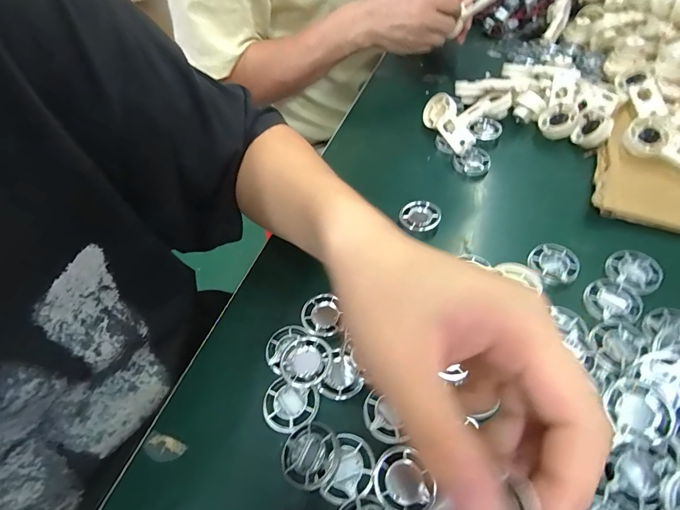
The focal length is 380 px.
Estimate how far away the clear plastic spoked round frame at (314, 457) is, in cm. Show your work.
Opposite edges: (310, 423), (310, 491)
Physical size: about 4.4 cm
Size in the image = 491 - 423 = 68 px
Distance from the camera = focal length * physical size / size in the image = 380 * 4.4 / 68 = 24.6 cm
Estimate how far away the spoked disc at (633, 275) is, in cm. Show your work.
Opposite edges: (608, 257), (661, 284)
Physical size: about 5.0 cm
Size in the image = sqrt((661 - 608)^2 + (284 - 257)^2) = 59 px
Distance from the camera = focal length * physical size / size in the image = 380 * 5.0 / 59 = 32.2 cm
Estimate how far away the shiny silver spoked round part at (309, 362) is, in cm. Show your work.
Opposite edges: (306, 336), (306, 388)
Physical size: about 3.9 cm
Size in the image = 388 - 336 = 52 px
Distance from the camera = focal length * physical size / size in the image = 380 * 3.9 / 52 = 28.5 cm
